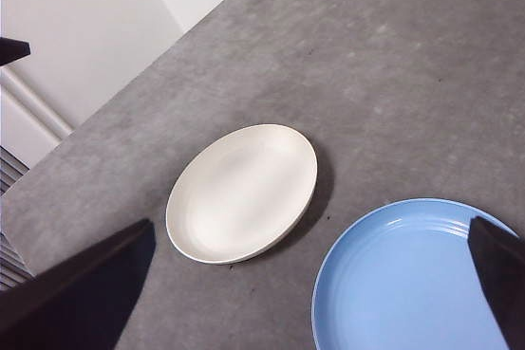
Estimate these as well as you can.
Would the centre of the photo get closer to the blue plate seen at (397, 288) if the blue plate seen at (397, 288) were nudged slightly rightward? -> no
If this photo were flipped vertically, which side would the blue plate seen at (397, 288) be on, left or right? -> right
